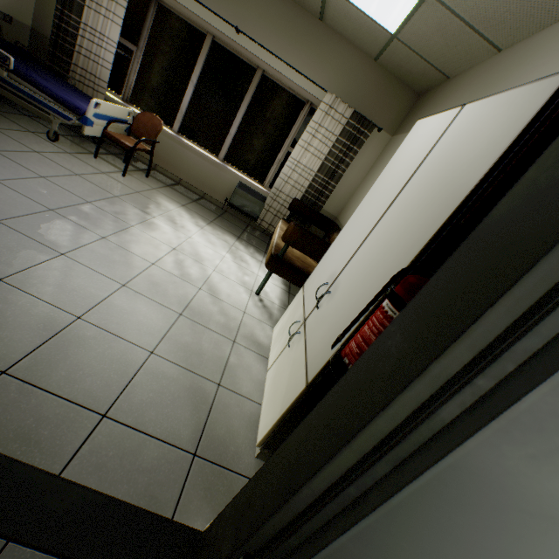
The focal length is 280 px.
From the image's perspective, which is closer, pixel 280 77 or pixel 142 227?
pixel 142 227

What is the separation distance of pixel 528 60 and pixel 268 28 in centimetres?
369

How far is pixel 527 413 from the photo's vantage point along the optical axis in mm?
452

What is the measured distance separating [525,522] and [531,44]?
3.36m

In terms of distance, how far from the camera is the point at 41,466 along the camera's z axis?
113 cm

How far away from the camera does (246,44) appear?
4402 millimetres

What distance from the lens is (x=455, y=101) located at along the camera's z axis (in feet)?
10.1

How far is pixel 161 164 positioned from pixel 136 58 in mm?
1647

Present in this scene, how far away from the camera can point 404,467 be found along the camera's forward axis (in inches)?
23.0

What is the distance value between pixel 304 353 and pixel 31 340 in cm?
150

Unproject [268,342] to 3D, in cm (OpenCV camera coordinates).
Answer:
(-10, 60, 264)

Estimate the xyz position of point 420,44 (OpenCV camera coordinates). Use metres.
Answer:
(1.67, -2.78, 3.31)

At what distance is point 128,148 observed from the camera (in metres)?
3.94

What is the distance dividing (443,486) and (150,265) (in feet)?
8.77

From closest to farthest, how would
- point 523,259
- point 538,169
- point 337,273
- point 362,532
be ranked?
point 523,259, point 538,169, point 362,532, point 337,273

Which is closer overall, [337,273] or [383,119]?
[337,273]

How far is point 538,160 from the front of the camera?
0.58 meters

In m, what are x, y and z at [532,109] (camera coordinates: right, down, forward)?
(0.83, -0.55, 0.91)

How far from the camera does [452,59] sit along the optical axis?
10.6 ft

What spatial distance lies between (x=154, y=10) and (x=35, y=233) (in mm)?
4503

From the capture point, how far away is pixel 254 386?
210cm

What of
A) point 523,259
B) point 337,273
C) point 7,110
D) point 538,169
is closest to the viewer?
point 523,259

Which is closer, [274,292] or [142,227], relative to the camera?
[142,227]
